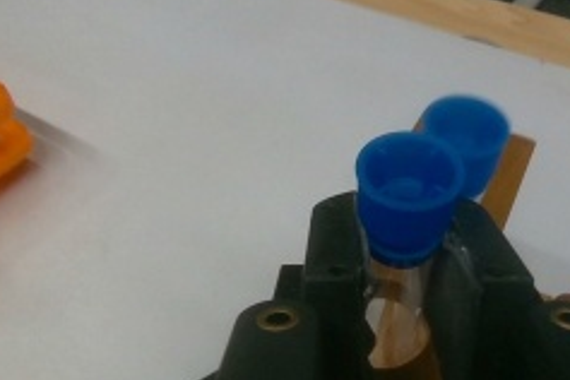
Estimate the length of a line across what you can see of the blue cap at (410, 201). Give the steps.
True size: about 2.0 cm
Edges: (410, 133), (410, 265)
Apparent size = 265 - 133 = 132 px
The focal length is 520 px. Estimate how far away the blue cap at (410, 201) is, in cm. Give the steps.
Depth = focal length * true size / apparent size = 520 * 2.0 / 132 = 7.9 cm
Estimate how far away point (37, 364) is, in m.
0.20
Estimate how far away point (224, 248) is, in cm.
23.3
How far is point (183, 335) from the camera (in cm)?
20.5
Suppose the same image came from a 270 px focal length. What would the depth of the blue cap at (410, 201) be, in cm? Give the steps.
Depth = focal length * true size / apparent size = 270 * 2.0 / 132 = 4.1 cm
